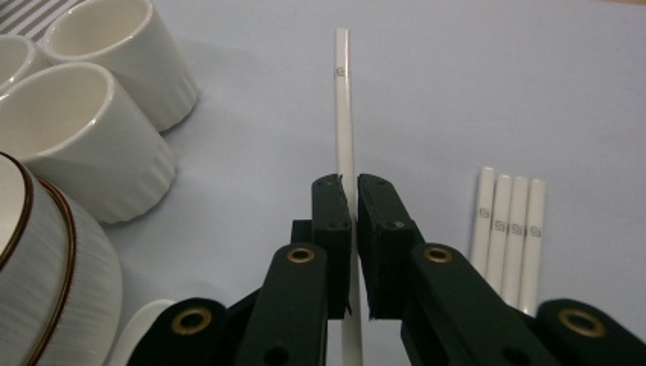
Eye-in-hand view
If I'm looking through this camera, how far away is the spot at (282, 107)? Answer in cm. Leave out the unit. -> 23
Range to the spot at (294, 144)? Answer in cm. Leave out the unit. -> 21
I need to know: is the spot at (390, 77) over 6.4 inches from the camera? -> yep
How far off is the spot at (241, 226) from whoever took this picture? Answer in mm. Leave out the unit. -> 189
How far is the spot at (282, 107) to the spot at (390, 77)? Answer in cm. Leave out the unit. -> 8
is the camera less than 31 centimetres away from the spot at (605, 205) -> yep
